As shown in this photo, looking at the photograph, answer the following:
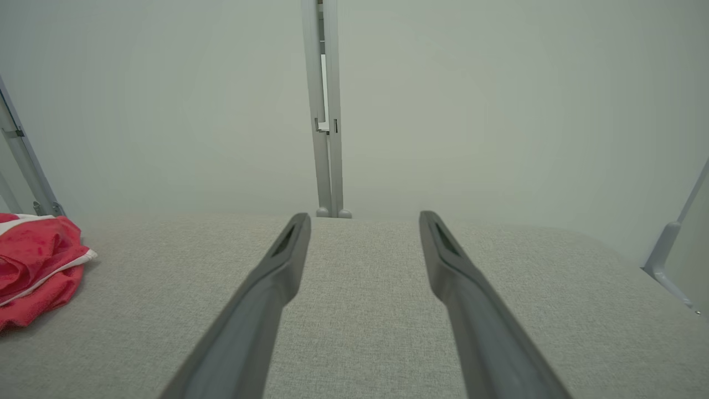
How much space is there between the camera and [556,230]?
18.87 inches

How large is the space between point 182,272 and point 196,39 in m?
0.617

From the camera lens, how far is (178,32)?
0.670 m

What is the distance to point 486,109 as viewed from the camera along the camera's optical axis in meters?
0.656

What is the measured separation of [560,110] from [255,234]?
0.729 metres

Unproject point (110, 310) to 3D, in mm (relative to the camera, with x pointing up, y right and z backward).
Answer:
(-126, -276, -296)

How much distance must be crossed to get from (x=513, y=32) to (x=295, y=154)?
1.960ft

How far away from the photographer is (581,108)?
630 mm

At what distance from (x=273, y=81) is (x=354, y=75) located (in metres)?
0.212

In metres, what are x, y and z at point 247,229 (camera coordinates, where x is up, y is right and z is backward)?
(-0.053, -0.182, -0.461)

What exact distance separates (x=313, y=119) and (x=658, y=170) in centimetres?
89.9

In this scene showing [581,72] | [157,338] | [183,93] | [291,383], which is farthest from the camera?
[183,93]

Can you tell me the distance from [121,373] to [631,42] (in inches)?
39.85

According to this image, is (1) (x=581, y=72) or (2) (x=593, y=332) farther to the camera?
(1) (x=581, y=72)

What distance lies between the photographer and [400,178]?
29.65 inches

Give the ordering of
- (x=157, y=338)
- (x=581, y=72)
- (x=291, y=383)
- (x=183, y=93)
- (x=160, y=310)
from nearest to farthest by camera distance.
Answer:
(x=291, y=383)
(x=157, y=338)
(x=160, y=310)
(x=581, y=72)
(x=183, y=93)

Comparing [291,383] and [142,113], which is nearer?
[291,383]

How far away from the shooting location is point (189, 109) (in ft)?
2.461

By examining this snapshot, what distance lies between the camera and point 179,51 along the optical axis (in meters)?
0.688

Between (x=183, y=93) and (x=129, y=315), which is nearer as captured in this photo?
(x=129, y=315)

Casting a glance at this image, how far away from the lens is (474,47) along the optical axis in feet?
1.990

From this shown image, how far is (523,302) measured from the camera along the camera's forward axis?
306 mm

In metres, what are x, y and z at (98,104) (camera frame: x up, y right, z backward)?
(0.277, -0.758, -0.773)
